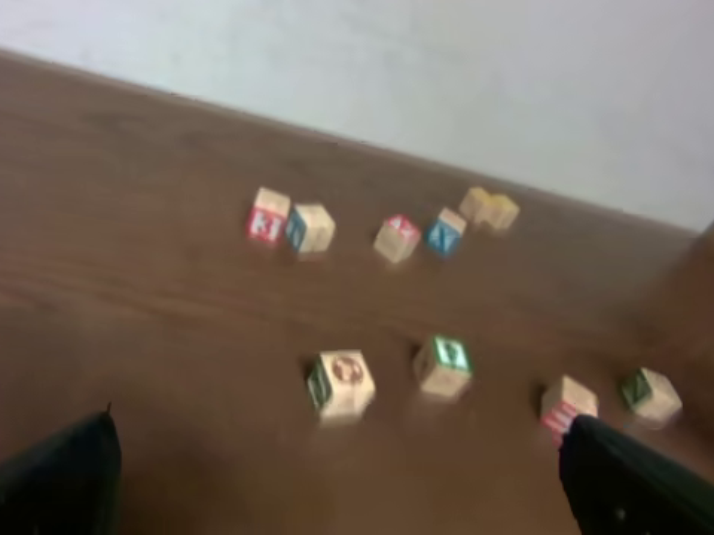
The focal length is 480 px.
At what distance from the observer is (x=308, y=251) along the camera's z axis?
0.429 m

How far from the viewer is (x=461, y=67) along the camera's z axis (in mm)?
616

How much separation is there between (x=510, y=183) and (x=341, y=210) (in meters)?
0.375

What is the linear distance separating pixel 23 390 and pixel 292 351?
6.26 inches

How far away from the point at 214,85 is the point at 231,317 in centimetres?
33.8

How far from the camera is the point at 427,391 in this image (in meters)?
0.359

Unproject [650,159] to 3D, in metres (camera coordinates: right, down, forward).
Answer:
(0.486, -0.179, 0.810)

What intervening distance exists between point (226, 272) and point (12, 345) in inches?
5.81

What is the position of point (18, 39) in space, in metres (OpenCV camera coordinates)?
(-0.345, -0.232, 0.476)

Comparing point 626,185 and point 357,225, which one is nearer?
point 357,225

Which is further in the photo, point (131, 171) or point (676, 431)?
point (676, 431)

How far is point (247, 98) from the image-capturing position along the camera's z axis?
1.888 ft

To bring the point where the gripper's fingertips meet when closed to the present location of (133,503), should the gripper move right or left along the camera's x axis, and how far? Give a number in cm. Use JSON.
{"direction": "left", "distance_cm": 10.3}

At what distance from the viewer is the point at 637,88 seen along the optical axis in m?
0.706

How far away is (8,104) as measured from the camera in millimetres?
416

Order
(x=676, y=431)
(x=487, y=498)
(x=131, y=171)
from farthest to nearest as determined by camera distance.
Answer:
1. (x=676, y=431)
2. (x=131, y=171)
3. (x=487, y=498)

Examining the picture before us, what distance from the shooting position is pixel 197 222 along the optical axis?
40.0 centimetres

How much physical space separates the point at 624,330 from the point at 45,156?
60.3cm

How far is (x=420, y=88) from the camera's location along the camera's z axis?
62.2cm

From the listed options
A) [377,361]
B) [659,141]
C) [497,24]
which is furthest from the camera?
[659,141]

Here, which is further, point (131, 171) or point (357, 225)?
point (357, 225)

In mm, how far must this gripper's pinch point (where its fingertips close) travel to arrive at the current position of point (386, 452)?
228

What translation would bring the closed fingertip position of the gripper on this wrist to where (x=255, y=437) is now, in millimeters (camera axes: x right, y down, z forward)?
(-55, 64, 181)

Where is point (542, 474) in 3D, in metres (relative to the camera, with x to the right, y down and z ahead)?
(0.130, 0.147, 0.343)

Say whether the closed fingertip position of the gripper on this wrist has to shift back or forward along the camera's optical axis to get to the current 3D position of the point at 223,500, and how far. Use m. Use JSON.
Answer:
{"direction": "forward", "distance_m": 0.149}

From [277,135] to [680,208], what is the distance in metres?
0.775

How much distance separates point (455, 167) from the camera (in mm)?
723
